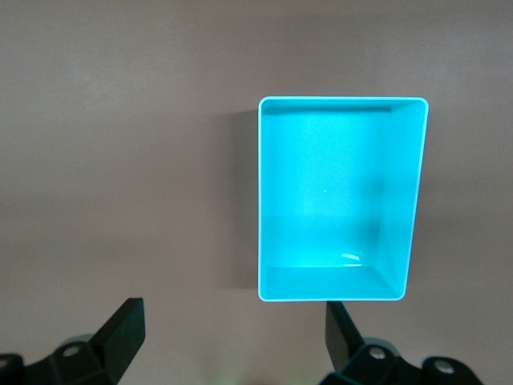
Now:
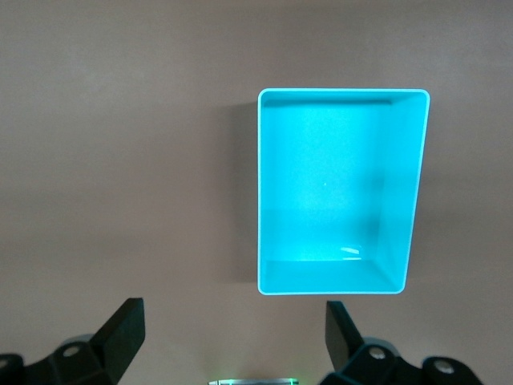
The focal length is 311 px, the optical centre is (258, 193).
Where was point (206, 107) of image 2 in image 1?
[207, 114]
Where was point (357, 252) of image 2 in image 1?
[358, 258]
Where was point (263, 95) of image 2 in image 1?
[263, 103]
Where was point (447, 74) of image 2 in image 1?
[445, 82]
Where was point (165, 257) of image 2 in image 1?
[166, 264]
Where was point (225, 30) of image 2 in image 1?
[226, 39]
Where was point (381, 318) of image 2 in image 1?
[382, 325]
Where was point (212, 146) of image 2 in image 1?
[213, 153]
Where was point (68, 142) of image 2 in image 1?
[70, 149]
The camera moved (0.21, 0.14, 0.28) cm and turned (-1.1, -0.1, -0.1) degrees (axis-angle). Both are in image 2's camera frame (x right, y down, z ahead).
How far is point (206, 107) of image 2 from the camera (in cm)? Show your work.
In image 1: (207, 114)
Lens distortion: small
With the camera's turn undone = (207, 114) rotated by (1.1, 0.1, 0.1) degrees = (207, 108)
Parallax in x = 207 − 206 = 1 px, too small to triangulate
Depth ≈ 47.8 cm
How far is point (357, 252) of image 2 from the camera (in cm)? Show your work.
In image 1: (358, 258)
Lens distortion: small
With the camera's turn undone = (358, 258) rotated by (1.1, 0.1, 0.1) degrees = (358, 252)
Parallax in x = 358 − 357 = 1 px, too small to triangulate
Depth ≈ 53.8 cm
